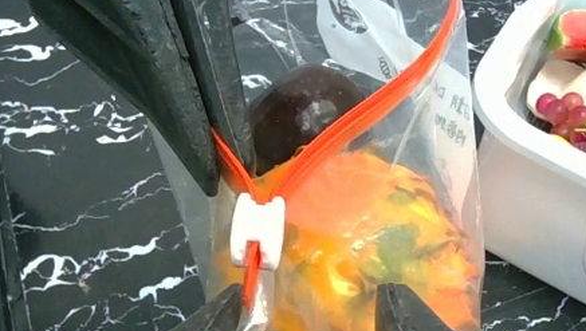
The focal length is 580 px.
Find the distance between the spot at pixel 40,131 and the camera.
0.475 m
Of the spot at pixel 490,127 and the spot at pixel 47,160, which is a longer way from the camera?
The spot at pixel 47,160
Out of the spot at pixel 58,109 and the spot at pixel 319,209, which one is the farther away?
The spot at pixel 58,109
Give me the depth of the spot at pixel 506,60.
0.331 m
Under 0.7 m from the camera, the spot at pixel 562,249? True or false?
True
